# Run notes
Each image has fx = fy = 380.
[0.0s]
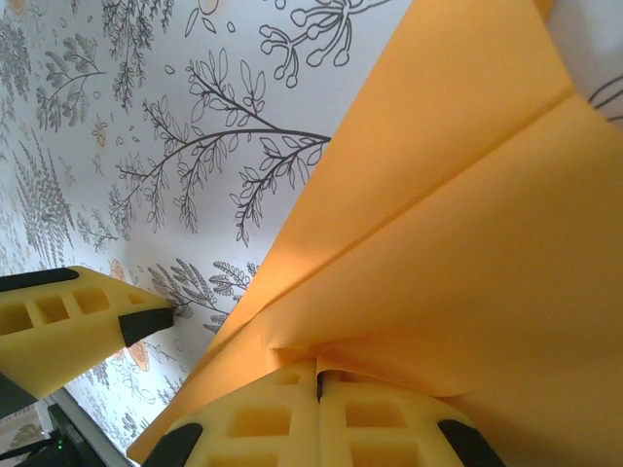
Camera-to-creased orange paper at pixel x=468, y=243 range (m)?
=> approximately 0.060 metres
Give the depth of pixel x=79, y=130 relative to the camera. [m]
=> approximately 0.177 metres
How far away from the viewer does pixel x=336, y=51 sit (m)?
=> approximately 0.073 metres
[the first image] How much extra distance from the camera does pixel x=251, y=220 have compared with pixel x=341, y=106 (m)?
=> approximately 0.029 metres
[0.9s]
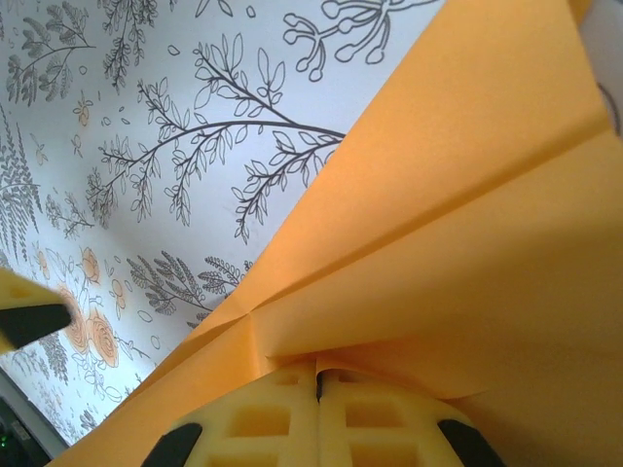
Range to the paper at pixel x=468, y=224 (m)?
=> approximately 0.060 metres
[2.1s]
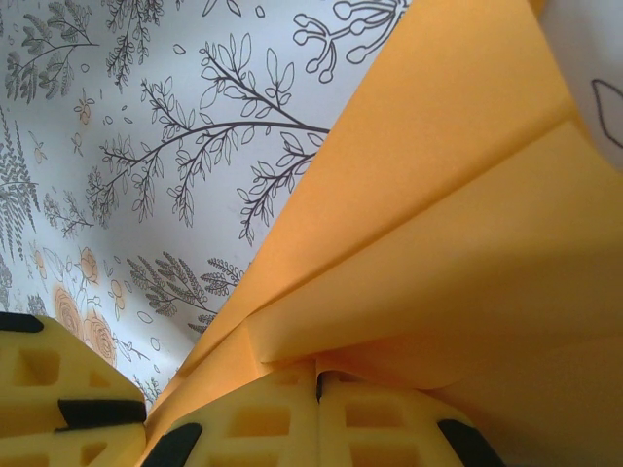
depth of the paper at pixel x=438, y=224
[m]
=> approximately 0.062 metres
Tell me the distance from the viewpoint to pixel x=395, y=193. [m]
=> approximately 0.070 metres
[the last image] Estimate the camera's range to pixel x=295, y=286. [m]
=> approximately 0.091 metres
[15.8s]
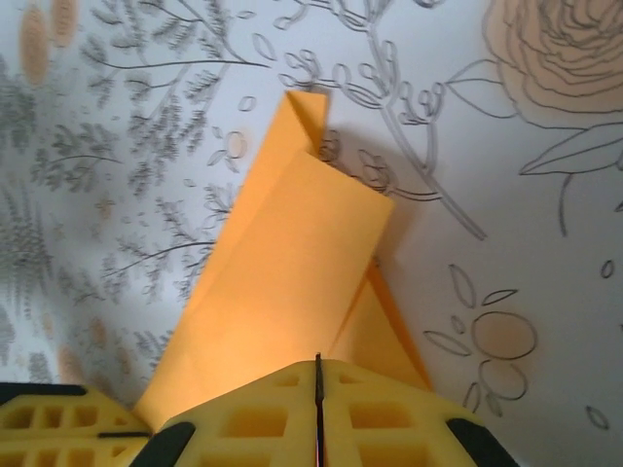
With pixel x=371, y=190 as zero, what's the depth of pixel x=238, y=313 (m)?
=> approximately 0.029 metres
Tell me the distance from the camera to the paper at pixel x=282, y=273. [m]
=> approximately 0.109 metres
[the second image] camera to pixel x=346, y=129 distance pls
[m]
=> approximately 0.077 metres
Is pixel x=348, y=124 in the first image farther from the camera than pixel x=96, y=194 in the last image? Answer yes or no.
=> no
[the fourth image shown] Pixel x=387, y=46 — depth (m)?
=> approximately 0.090 metres
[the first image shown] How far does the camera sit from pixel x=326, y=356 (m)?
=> approximately 0.083 metres
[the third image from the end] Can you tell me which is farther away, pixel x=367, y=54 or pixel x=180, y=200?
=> pixel x=180, y=200
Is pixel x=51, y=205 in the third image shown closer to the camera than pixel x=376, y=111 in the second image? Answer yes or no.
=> no
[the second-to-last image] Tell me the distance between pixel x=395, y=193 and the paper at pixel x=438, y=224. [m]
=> approximately 0.011 metres
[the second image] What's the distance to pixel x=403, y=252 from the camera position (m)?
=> approximately 0.067 metres
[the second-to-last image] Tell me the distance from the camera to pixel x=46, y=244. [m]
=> approximately 0.208 metres
